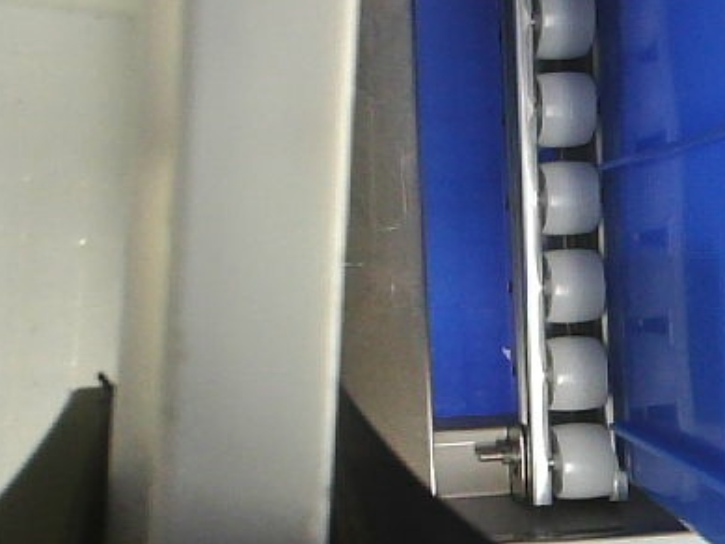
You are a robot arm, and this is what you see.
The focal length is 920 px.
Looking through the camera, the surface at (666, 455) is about 12.8 inches away.
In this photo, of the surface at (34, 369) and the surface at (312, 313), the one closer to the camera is the surface at (312, 313).
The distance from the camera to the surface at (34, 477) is 3.7 inches.
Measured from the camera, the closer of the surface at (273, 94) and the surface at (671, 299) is the surface at (273, 94).
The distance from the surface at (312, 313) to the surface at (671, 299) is 10.0 inches.
